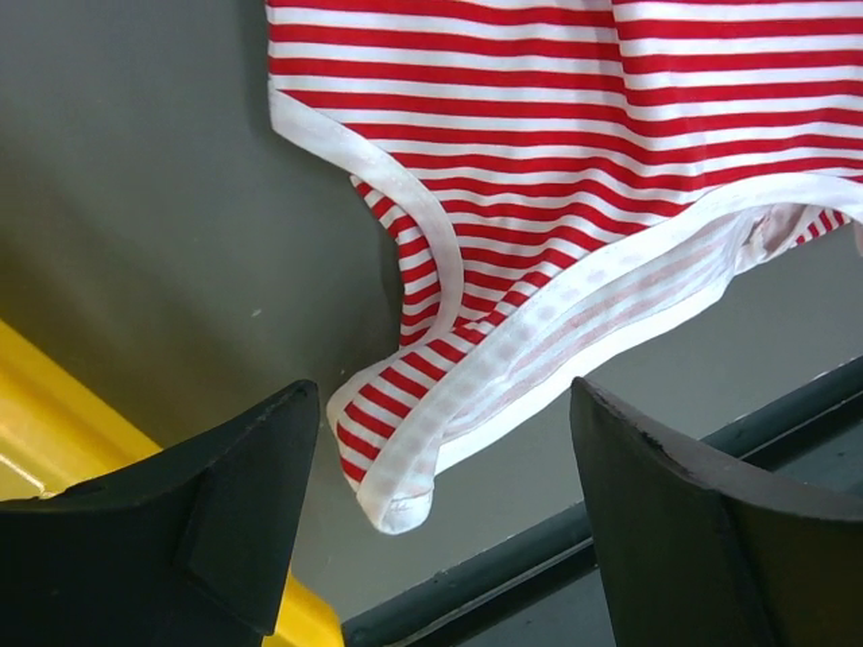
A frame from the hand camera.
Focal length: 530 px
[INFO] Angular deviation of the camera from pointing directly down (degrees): 21
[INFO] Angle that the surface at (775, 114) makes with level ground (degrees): 21
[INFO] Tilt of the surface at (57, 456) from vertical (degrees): 82
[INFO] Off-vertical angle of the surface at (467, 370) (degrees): 70
